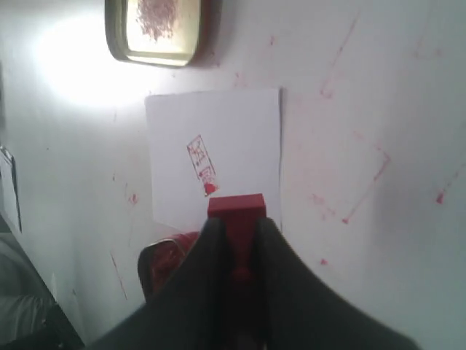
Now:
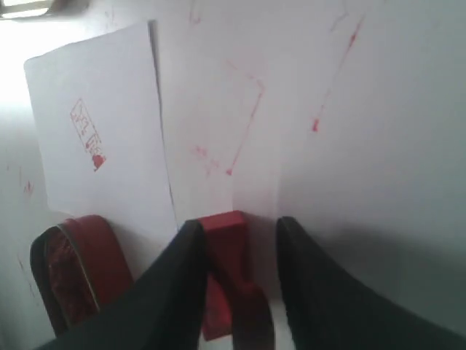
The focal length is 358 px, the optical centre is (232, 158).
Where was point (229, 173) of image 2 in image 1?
[345, 222]
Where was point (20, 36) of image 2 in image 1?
[145, 75]
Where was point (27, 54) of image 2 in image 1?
[150, 91]
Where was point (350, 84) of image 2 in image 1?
out of view
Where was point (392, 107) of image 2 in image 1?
out of view
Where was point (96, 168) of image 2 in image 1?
[207, 194]
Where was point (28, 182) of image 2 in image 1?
[134, 195]
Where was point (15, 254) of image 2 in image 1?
[109, 254]
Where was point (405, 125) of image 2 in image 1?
out of view
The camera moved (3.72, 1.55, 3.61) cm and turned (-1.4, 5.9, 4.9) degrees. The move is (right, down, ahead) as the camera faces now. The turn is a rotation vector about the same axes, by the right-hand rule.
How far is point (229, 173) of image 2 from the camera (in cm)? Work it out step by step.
Same point in image 1: (345, 222)
Lens distortion: small
Corrected for the turn = (345, 222) rotated by (1.4, -5.9, -4.9) degrees = (310, 203)
Disparity in x = 310 - 229 = 81 px
Pixels from centre = 310 - 232 = 78 px
Depth = (focal length · move right - pixels from centre · move ahead) / disparity = (358 · 3.72 - 78 · 3.61) / 81 = (1331.76 - 281.58) / 81 = 1050.18 / 81 = 13.0 cm
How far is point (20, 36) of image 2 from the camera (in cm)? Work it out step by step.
Same point in image 1: (145, 75)
Lens distortion: small
Corrected for the turn = (145, 75) rotated by (1.4, -5.9, -4.9) degrees = (97, 73)
Disparity in x = 97 - 20 = 77 px
Pixels from centre = 97 - 232 = -135 px
Depth = (focal length · move right - pixels from centre · move ahead) / disparity = (358 · 3.72 - (-135) · 3.61) / 77 = (1331.76 - (-487.35)) / 77 = 1819.11 / 77 = 23.6 cm
